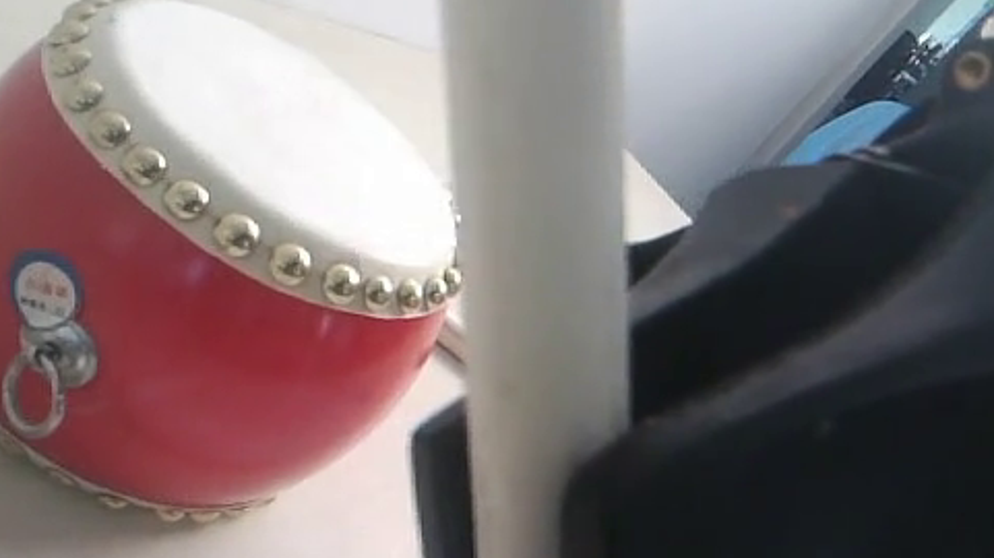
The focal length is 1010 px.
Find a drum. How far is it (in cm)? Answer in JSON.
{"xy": [199, 346], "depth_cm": 24.6}
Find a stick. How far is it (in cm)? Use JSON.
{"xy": [538, 261], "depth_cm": 7.3}
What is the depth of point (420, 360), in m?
0.306
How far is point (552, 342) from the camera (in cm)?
7.5
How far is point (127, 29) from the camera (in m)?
0.258
